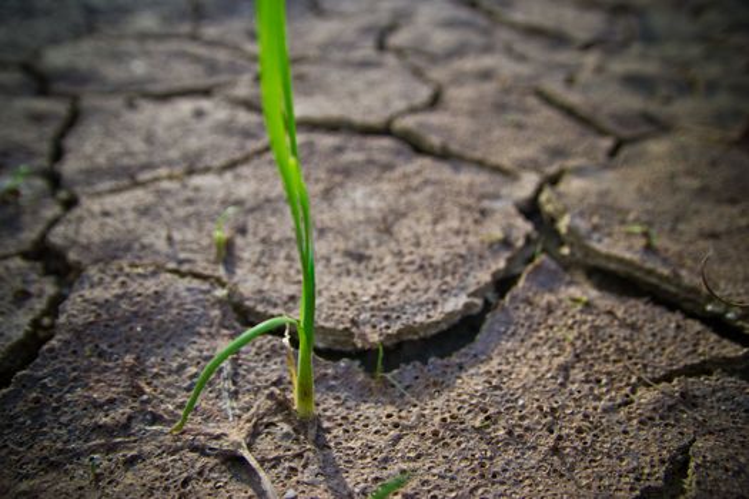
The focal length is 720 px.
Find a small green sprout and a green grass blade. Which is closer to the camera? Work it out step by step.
Small green sprout: pixel (221, 234), depth ≈ 23.7 cm
Green grass blade: pixel (223, 358), depth ≈ 17.3 cm
Compare the depths: 17.3 < 23.7
Closer: green grass blade
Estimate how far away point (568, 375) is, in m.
0.209
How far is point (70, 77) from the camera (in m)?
0.334
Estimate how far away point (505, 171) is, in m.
0.287
